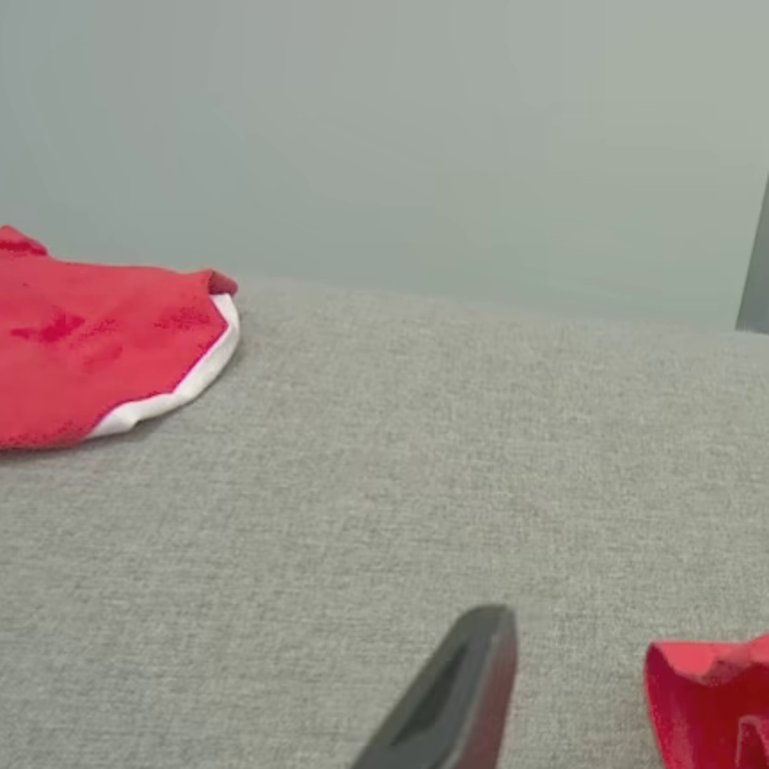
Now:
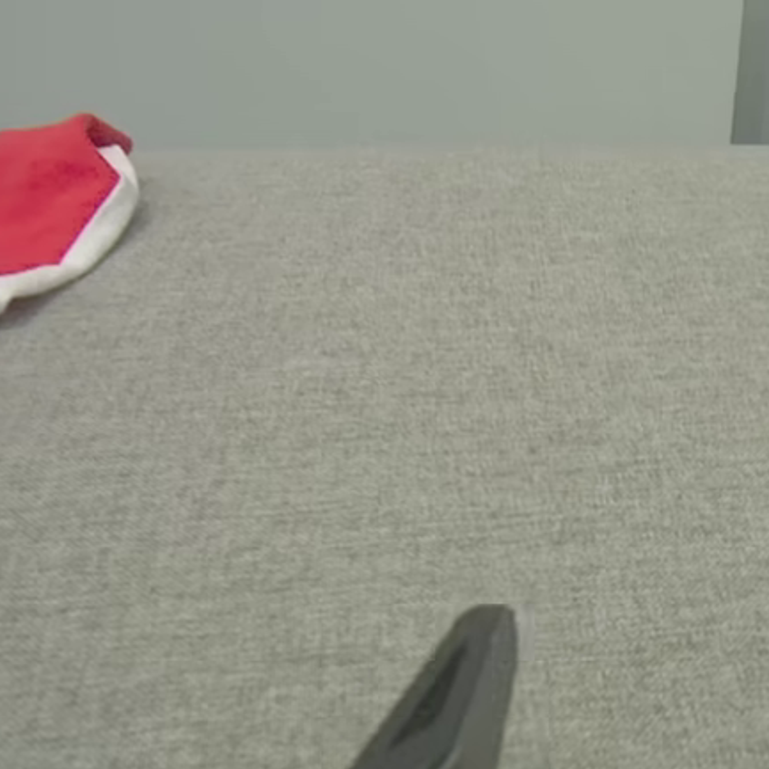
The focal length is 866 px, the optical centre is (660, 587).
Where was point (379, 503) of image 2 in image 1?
[390, 624]
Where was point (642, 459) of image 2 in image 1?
[585, 613]
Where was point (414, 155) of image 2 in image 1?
[459, 320]
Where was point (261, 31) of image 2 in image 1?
[348, 155]
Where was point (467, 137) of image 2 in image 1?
[513, 264]
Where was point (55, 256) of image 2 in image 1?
[172, 386]
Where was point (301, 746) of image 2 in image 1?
out of view
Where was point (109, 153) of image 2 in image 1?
[221, 301]
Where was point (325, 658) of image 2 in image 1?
[337, 735]
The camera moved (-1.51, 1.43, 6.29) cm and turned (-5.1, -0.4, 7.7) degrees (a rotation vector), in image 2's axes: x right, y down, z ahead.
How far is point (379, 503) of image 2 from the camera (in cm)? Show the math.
In image 1: (390, 624)
Lens distortion: small
Without the rotation = (390, 624) rotated by (5.1, 0.4, -7.7) degrees = (399, 582)
Shift in y = 582 - 503 = 79 px
Pixels from centre = 582 - 587 = -5 px
Depth = (focal length · move down - pixels from centre · move ahead) / shift = (866 · 1.43 - (-5) · 6.29) / 79 = (1238.38 - (-31.45)) / 79 = 1269.83 / 79 = 16.1 cm
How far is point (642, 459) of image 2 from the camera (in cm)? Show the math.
In image 1: (585, 613)
Lens distortion: small
Without the rotation = (585, 613) rotated by (5.1, 0.4, -7.7) degrees = (590, 546)
Shift in y = 546 - 459 = 87 px
Pixels from centre = 546 - 587 = -41 px
Depth = (focal length · move down - pixels from centre · move ahead) / shift = (866 · 1.43 - (-41) · 6.29) / 87 = (1238.38 - (-257.89)) / 87 = 1496.27 / 87 = 17.2 cm
